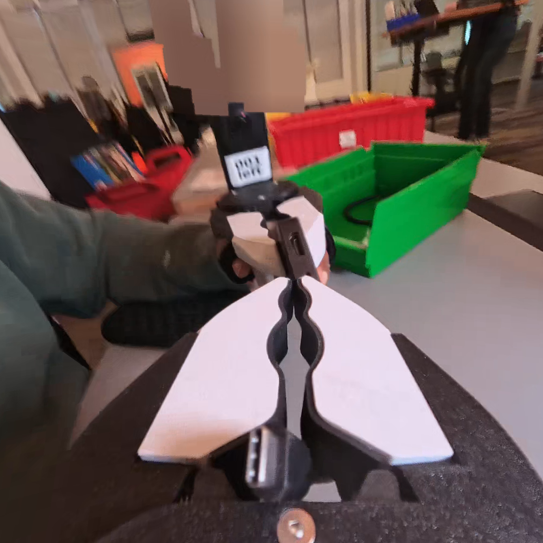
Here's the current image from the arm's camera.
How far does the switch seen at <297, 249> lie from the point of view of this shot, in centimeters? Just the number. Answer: 19.1
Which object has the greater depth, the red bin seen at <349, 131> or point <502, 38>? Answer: point <502, 38>
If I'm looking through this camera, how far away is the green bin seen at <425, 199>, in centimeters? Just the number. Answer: 42.4
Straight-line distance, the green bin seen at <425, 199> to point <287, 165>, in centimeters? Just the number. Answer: 53.4
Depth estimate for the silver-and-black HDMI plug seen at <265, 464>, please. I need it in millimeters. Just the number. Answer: 64
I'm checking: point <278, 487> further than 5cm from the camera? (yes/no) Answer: yes
